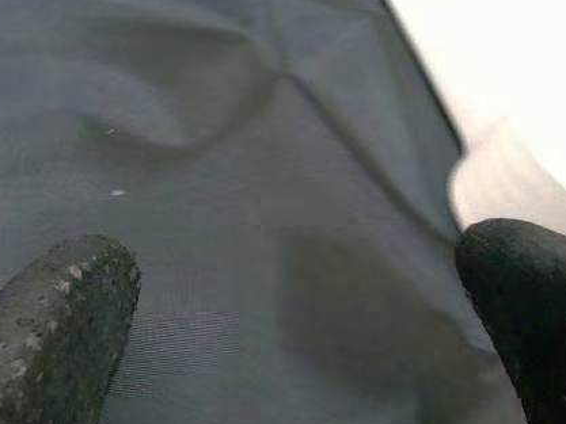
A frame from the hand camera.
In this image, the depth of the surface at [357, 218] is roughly 16.1 centimetres.
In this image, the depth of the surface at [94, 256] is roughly 8.2 centimetres.
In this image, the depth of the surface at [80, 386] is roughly 7.4 centimetres.
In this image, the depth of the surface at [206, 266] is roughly 13.5 centimetres.
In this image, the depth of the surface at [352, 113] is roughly 18.8 centimetres.
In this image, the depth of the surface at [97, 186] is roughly 13.7 centimetres.
